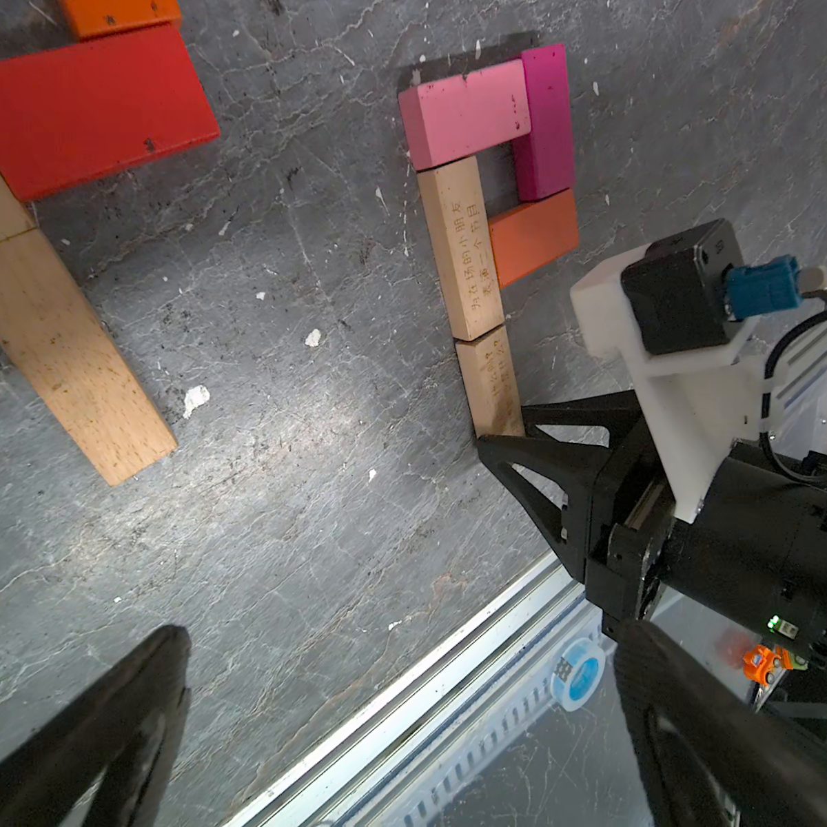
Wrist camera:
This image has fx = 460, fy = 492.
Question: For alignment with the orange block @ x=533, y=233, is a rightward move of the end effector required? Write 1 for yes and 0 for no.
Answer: 1

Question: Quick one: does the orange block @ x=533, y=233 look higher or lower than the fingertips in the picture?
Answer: higher

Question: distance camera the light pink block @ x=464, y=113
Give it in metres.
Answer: 0.196 m

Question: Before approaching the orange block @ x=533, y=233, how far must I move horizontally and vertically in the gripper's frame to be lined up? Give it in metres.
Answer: right by 0.065 m, up by 0.051 m

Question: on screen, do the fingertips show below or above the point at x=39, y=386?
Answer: below

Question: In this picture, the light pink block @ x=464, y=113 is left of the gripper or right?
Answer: right

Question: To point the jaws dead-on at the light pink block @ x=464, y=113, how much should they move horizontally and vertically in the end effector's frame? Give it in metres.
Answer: right by 0.025 m, up by 0.099 m

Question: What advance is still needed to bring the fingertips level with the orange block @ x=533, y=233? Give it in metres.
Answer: 0.181 m

